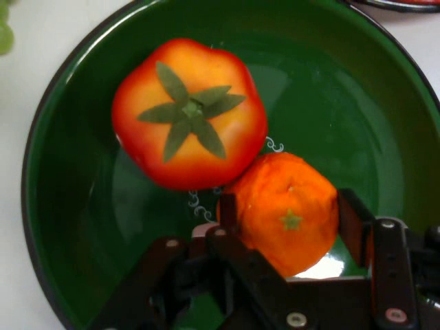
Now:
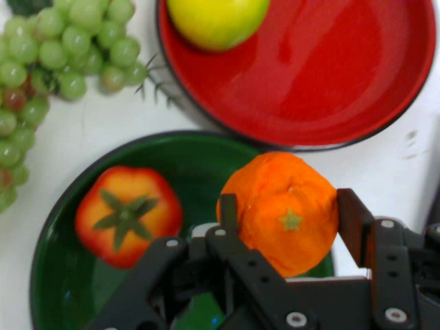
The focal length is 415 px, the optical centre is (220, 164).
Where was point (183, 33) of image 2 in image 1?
out of view
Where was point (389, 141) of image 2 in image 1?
out of view
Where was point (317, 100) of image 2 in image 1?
out of view
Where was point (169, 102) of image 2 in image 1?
out of view
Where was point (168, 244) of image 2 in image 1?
on the gripper
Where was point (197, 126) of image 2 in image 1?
out of view
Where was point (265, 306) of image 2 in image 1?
on the gripper
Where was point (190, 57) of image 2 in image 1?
out of view
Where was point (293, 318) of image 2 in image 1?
on the gripper
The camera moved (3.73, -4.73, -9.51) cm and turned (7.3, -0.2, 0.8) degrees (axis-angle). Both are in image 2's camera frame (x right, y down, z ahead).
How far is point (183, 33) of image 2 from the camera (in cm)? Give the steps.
Same point in image 1: out of view, so can't triangulate
Depth ≈ 34.2 cm
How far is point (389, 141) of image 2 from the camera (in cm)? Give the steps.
Same point in image 1: out of view, so can't triangulate
Depth ≈ 36.6 cm
